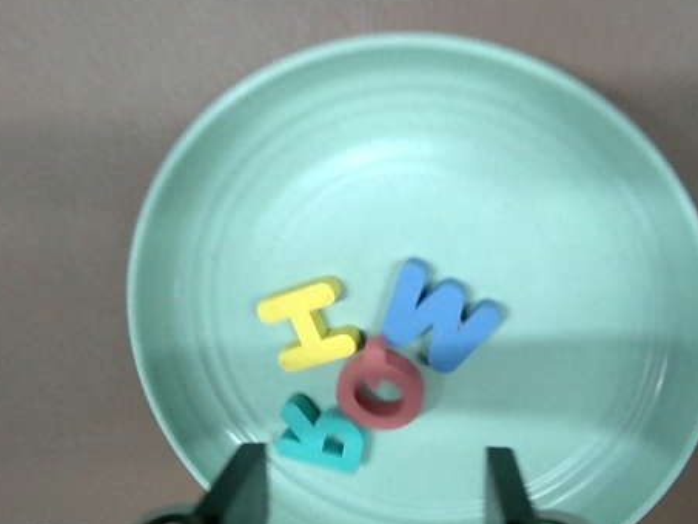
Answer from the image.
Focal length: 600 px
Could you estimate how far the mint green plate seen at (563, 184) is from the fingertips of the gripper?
From the fingertips, the distance to the mint green plate seen at (563, 184) comes to 11.3 cm.
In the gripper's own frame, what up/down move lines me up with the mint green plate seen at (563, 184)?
The up/down offset of the mint green plate seen at (563, 184) from the tool axis, in the tool frame, is 8.6 cm up.
